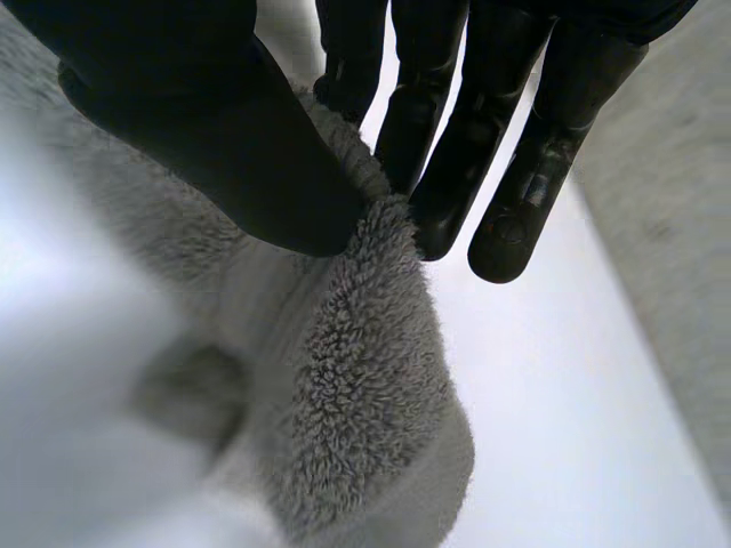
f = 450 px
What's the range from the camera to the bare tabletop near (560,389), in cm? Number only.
42.4
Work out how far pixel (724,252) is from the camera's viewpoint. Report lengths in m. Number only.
0.531
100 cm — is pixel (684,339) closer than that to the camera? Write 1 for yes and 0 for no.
1
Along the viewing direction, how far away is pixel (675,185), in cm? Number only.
55.8
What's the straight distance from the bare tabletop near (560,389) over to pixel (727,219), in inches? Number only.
12.4
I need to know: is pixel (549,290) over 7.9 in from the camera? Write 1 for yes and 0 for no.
1
